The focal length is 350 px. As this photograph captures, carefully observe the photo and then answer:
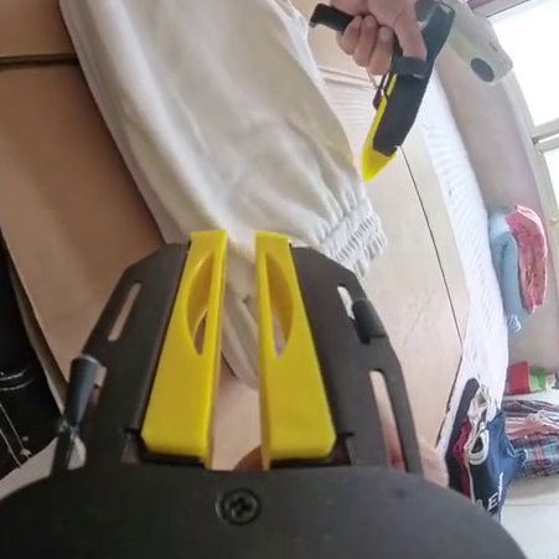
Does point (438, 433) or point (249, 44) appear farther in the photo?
point (438, 433)

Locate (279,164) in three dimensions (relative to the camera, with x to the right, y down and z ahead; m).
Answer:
(0.002, -0.124, 0.362)

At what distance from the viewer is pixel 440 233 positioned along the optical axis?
116.1 centimetres

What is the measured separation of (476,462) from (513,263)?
80.35 inches

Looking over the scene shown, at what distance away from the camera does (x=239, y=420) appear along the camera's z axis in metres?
0.375

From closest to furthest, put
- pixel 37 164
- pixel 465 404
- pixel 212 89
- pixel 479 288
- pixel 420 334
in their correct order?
pixel 37 164, pixel 212 89, pixel 420 334, pixel 465 404, pixel 479 288

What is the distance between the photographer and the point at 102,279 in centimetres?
28.0

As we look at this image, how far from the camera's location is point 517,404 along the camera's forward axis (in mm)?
2493

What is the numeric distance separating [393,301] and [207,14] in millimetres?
629

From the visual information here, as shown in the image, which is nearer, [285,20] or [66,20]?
[66,20]

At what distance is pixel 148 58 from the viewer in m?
0.262

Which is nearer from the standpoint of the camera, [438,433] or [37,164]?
[37,164]

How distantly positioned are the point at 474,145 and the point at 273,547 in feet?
11.542

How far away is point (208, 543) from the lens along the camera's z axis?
0.045 m

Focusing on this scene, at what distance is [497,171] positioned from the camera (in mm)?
2796

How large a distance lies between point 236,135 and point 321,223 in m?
0.132

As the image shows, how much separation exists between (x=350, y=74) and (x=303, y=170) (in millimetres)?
607

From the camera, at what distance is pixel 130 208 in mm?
307

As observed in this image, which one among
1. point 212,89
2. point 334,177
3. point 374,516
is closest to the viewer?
point 374,516

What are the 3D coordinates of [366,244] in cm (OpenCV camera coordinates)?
(11.6, -4.4, 45.5)

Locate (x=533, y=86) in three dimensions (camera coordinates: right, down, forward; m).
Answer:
(2.473, -1.704, 2.492)

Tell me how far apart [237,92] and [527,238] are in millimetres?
2849

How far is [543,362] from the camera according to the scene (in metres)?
3.017
